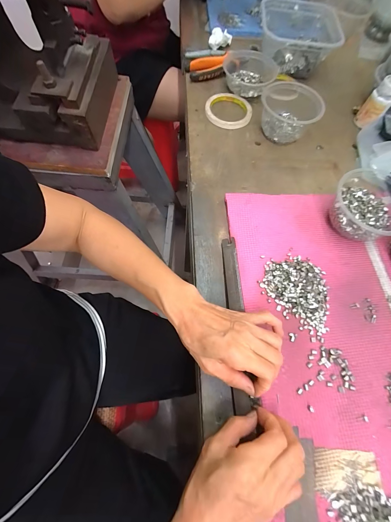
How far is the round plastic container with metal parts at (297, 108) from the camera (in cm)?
46.0
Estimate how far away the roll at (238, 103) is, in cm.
48.5
